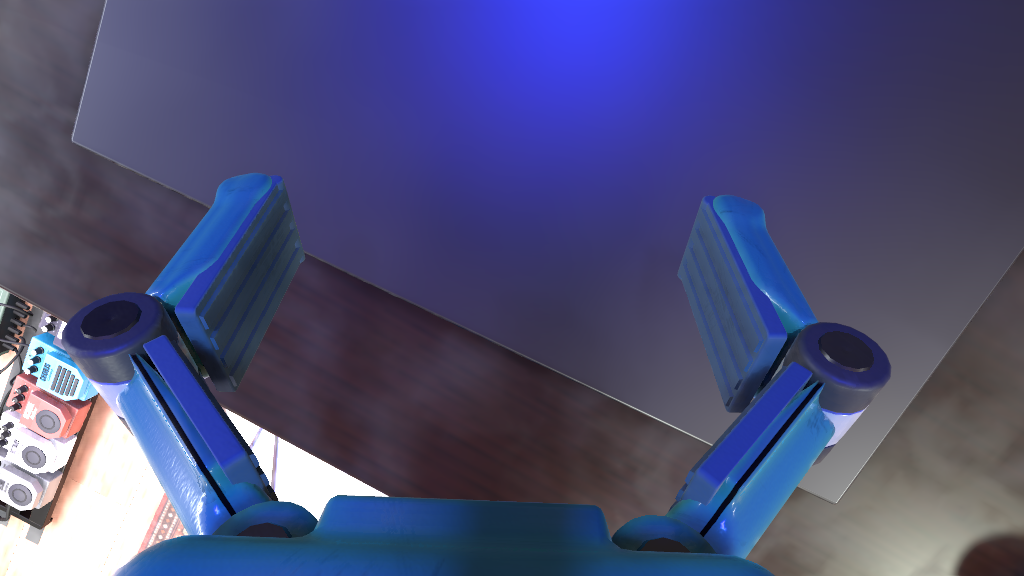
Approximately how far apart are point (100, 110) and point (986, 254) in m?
0.328

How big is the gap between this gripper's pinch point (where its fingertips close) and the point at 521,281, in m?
0.076

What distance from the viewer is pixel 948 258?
196 millimetres

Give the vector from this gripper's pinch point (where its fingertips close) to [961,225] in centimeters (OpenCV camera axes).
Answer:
(16.2, -0.6, 5.8)

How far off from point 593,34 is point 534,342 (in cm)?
11.3

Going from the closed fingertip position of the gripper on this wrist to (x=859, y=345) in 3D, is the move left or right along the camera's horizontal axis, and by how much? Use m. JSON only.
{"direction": "right", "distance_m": 0.063}

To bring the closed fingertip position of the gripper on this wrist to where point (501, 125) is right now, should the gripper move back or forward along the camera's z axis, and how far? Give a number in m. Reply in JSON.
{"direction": "forward", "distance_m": 0.062}

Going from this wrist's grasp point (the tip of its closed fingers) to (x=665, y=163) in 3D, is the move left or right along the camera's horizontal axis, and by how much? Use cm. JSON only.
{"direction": "right", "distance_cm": 5.9}

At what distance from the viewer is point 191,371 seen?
0.087 meters

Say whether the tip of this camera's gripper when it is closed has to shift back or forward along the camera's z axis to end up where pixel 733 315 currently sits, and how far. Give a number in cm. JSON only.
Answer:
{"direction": "back", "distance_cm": 2.6}

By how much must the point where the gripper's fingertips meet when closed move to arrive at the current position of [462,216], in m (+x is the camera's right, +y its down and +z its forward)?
(-0.014, -0.011, 0.070)

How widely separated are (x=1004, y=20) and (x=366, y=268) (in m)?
0.232

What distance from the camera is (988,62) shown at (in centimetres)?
18.1

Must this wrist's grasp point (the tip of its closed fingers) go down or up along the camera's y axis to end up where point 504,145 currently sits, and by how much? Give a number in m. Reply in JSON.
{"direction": "up", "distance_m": 0.036}

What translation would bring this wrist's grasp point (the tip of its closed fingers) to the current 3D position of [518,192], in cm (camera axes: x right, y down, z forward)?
(0.7, -2.0, 6.7)

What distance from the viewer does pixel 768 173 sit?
7.63 inches

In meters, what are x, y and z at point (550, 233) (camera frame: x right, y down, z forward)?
(0.014, -0.020, 0.205)

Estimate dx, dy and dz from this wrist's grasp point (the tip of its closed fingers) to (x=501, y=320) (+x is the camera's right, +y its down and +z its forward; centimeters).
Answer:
(0.0, 2.8, 7.9)

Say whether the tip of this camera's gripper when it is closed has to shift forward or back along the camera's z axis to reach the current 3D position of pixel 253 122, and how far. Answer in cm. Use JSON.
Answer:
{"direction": "forward", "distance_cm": 6.8}

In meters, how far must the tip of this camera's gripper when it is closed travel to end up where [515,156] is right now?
0.072
